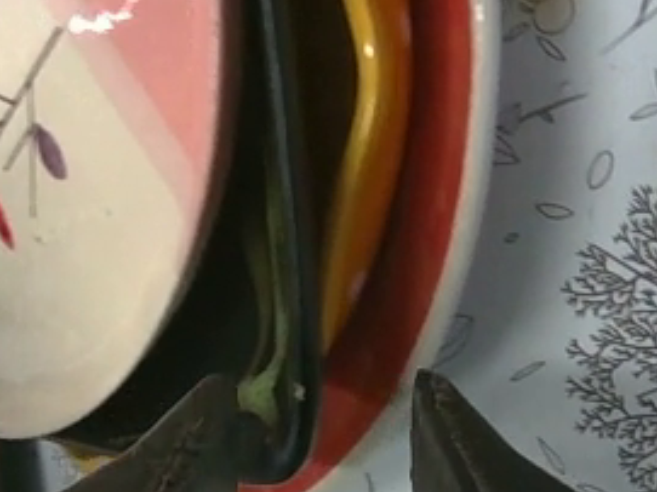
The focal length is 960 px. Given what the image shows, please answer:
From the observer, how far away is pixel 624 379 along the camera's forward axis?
16.8 centimetres

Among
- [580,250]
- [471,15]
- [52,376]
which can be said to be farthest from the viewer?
[52,376]

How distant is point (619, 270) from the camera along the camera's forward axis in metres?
0.167

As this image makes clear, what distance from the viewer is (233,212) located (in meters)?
0.161

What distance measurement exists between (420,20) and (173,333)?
0.073 m

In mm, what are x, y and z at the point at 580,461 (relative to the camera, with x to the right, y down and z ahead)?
(47, 40, 177)

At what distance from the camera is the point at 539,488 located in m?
0.095

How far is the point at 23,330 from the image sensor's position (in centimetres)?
20.9

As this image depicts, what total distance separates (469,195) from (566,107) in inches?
1.25

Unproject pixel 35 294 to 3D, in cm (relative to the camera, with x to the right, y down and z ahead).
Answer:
(-6.2, 1.0, 20.3)

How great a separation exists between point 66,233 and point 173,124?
44 millimetres

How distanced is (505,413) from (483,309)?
0.069 feet

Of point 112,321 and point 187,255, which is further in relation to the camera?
point 112,321

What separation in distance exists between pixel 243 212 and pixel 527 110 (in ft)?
0.191

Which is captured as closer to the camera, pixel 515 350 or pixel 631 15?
pixel 631 15

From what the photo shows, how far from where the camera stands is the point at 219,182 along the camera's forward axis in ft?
0.510

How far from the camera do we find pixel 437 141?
0.515ft

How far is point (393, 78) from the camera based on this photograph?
0.150 m

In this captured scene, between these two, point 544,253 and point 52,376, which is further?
point 52,376

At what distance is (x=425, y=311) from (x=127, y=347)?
0.188ft

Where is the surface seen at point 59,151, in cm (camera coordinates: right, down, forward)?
(-5.2, -1.8, 18.6)

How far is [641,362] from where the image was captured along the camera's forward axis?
166 millimetres

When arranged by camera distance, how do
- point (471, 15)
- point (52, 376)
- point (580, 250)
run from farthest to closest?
1. point (52, 376)
2. point (580, 250)
3. point (471, 15)
